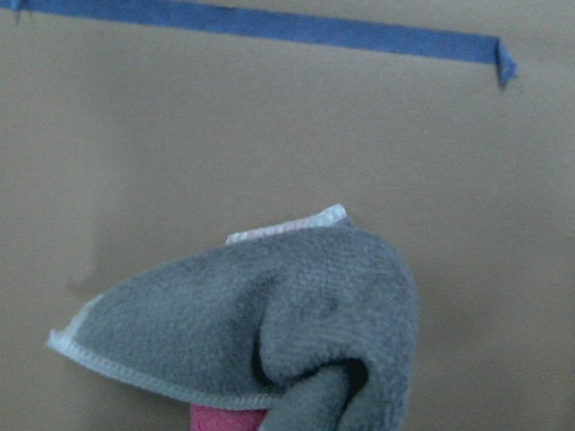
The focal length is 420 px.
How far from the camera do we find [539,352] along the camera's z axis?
0.17 metres

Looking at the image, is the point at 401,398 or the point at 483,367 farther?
the point at 483,367

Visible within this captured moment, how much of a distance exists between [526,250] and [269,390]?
11.3 cm

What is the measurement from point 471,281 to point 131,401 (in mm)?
146

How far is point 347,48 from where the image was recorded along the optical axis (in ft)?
0.51

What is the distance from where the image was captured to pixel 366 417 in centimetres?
13.4

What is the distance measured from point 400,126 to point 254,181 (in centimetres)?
5.9

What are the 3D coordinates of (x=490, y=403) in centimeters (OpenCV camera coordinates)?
(8.2, 7.7, 16.9)

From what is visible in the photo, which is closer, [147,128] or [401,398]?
[401,398]

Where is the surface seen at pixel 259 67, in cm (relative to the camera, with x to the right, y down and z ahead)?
(-1.1, -5.5, 15.6)

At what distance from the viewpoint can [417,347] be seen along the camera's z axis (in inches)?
6.56

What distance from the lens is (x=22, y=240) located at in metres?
0.17

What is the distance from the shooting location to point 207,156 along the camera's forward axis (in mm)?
160

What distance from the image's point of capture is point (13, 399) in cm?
17.3

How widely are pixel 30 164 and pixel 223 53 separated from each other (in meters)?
0.09

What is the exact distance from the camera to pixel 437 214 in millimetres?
161

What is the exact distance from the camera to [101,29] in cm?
15.6

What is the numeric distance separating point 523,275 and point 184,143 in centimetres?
14.2

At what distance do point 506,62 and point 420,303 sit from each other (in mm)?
97

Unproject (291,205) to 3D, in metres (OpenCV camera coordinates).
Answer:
(0.001, -0.003, 0.161)
